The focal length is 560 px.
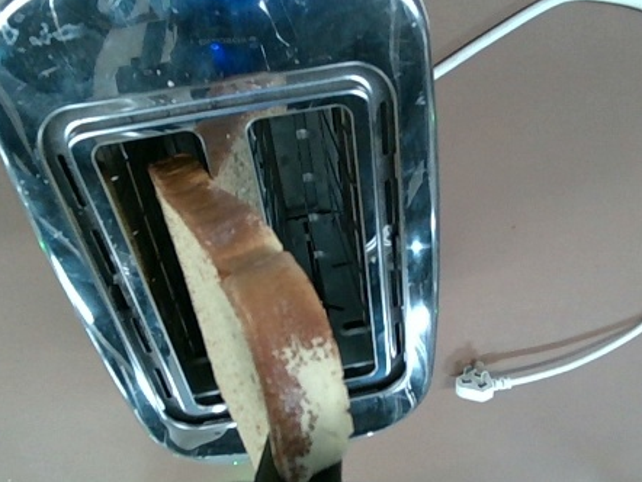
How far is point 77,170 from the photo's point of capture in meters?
0.194

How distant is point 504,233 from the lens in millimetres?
461

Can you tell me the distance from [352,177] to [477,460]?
0.537 metres

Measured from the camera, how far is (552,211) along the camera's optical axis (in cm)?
45.5

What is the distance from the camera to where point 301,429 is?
123 millimetres

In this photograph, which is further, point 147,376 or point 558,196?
point 558,196

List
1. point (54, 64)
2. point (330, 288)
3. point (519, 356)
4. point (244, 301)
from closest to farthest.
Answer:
point (244, 301), point (54, 64), point (330, 288), point (519, 356)

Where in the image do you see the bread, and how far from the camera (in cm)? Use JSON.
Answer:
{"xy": [254, 301], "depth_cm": 12.6}

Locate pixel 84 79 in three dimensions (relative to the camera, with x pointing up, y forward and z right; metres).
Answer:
(0.050, 0.177, -0.072)

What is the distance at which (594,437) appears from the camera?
2.156 ft

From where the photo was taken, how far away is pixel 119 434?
1.772ft

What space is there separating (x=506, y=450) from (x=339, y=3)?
0.608m

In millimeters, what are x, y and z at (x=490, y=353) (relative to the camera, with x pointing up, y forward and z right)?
(-111, 544, 167)

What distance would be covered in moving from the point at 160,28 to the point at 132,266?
3.65 inches

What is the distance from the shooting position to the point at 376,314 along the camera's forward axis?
0.254 meters

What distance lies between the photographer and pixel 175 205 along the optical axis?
165mm

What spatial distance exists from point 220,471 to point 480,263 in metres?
0.353

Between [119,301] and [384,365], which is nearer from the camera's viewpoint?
[119,301]
